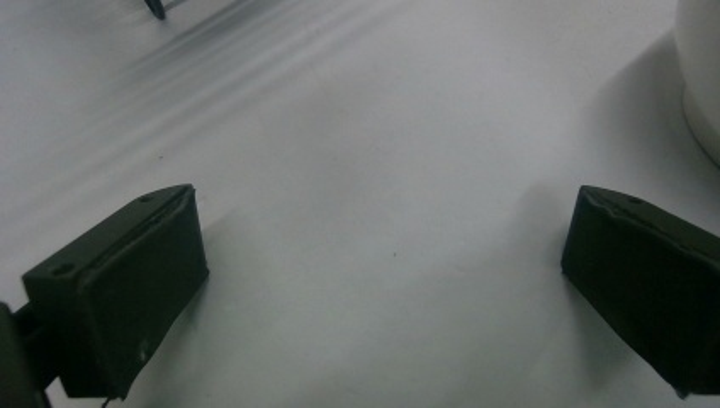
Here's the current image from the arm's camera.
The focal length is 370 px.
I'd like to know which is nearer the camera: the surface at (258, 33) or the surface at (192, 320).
The surface at (192, 320)

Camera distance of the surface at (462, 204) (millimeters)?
105 millimetres

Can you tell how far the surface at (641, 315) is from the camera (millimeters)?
68 millimetres

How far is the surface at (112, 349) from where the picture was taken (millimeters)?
59 millimetres

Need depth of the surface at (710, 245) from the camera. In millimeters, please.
61 millimetres

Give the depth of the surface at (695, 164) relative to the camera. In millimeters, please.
111 millimetres

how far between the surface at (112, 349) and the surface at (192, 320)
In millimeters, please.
34 millimetres

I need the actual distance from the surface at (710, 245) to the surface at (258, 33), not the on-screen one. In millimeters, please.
132 millimetres

